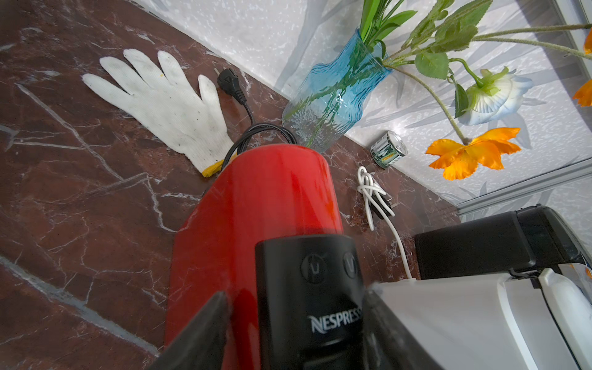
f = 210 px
The estimated depth of the white glove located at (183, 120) from the camera is 30.4 cm.
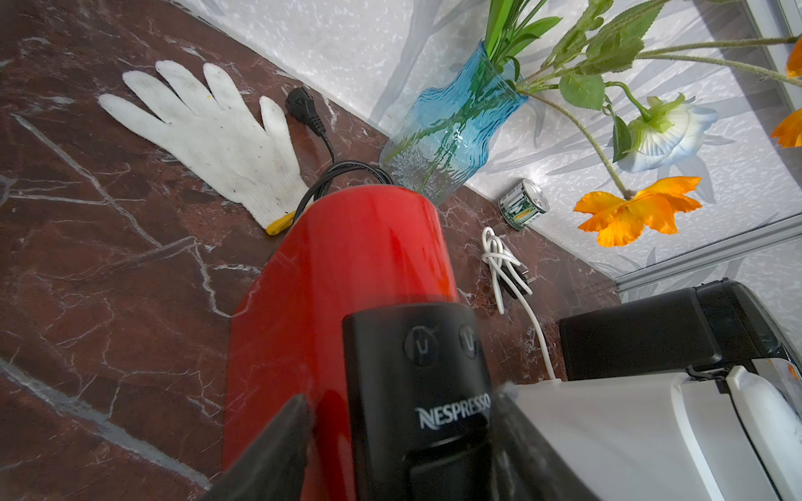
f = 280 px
The estimated depth of the white glove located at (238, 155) from the camera is 30.2 cm.
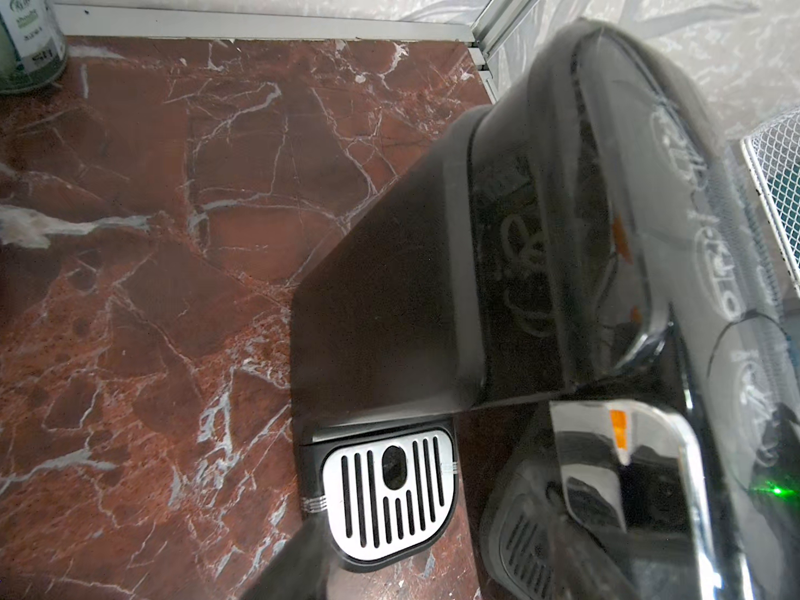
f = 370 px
The estimated depth of the can from the camera is 17.8 cm.
